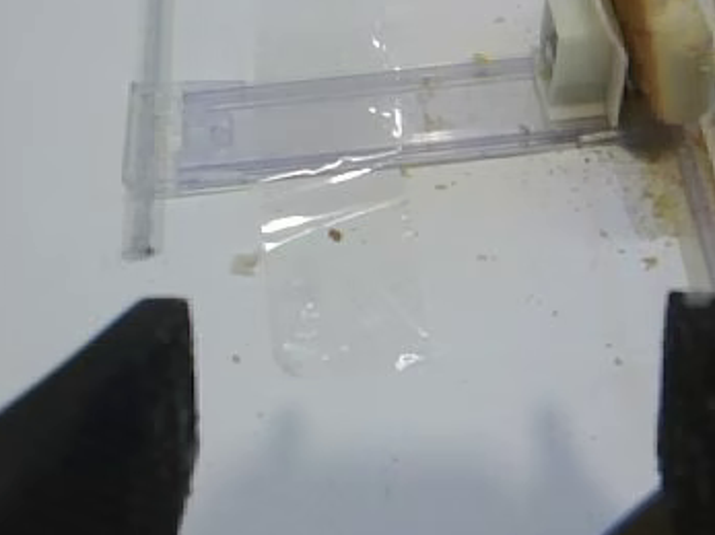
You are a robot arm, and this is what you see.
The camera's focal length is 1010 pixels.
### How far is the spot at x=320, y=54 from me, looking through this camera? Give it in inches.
I'd estimate 10.8 inches.

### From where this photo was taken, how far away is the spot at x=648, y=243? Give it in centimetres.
I'd say 23.9 centimetres.

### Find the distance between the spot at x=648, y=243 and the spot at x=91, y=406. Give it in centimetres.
Looks like 17.4 centimetres.

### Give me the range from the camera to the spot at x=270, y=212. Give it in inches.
About 10.0 inches from the camera.

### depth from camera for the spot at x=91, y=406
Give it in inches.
Roughly 3.7 inches from the viewpoint.

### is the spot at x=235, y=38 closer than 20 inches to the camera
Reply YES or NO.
YES.

